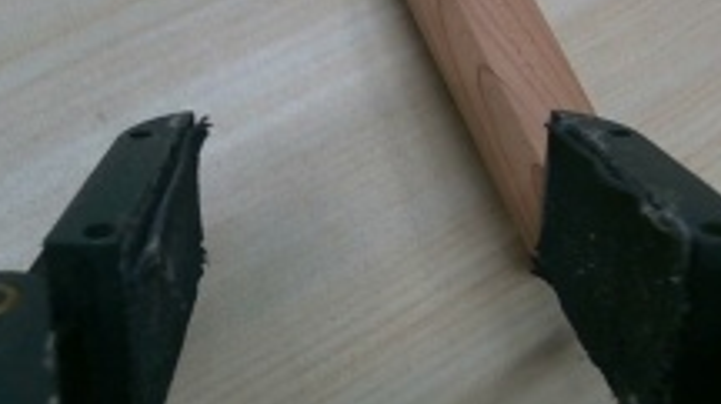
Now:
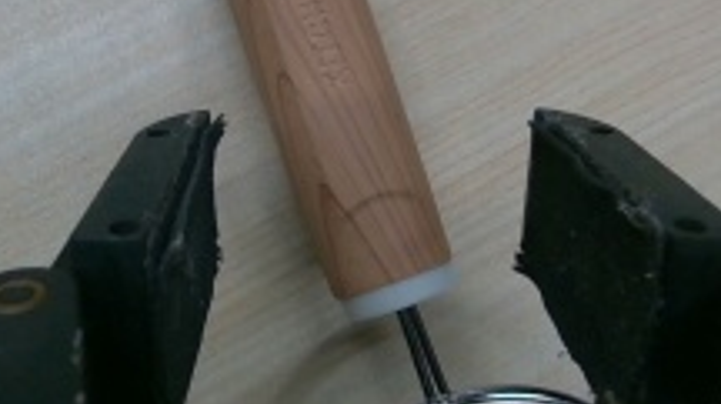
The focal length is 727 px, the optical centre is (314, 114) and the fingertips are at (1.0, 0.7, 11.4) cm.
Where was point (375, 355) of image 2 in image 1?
[571, 371]
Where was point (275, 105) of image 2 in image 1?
[475, 100]
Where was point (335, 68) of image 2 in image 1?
[534, 60]
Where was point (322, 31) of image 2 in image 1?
[516, 28]
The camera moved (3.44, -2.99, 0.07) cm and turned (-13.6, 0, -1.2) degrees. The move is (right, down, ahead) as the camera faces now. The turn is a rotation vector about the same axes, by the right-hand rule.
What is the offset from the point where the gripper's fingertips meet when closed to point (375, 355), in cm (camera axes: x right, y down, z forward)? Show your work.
In image 1: (571, 371)
Lens distortion: small
With the camera's turn undone = (571, 371) rotated by (13.6, 0, 1.2) degrees = (554, 194)
Shift in x = 554 - 375 = 179 px
Pixels from centre = 554 - 314 = 240 px
Depth = (focal length * move right - pixels from centre * move ahead) / shift = (727 * 3.44 - 240 * 0.07) / 179 = (2500.88 - 16.8) / 179 = 2484.08 / 179 = 13.9 cm
Right of the camera = (x - centre x) * depth / focal length = (375 - 314) * 13.9 / 727 = 1.2 cm
Down from the camera = (y - centre y) * depth / focal length = (355 - 114) * 13.9 / 727 = 4.6 cm
Offset = (right, down, depth) - fingertips = (1.2, 4.6, 13.9) - (1.0, 0.7, 11.4) = (0.2, 3.9, 2.5) cm
Between the fingers? no
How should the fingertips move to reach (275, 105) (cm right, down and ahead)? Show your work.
In image 1: (475, 100)
Lens distortion: small
With the camera's turn undone = (475, 100) rotated by (13.6, 0, 1.2) degrees = (482, -73)
Shift in x = 482 - 275 = 207 px
Pixels from centre = 482 - 314 = 168 px
Depth = (focal length * move right - pixels from centre * move ahead) / shift = (727 * 3.44 - 168 * 0.07) / 207 = (2500.88 - 11.76) / 207 = 2489.12 / 207 = 12.0 cm
Right of the camera = (x - centre x) * depth / focal length = (275 - 314) * 12.0 / 727 = -0.6 cm
Down from the camera = (y - centre y) * depth / focal length = (105 - 114) * 12.0 / 727 = -0.1 cm
Offset = (right, down, depth) - fingertips = (-0.6, -0.1, 12.0) - (1.0, 0.7, 11.4) = (-1.6, -0.8, 0.6) cm
Between the fingers? maybe
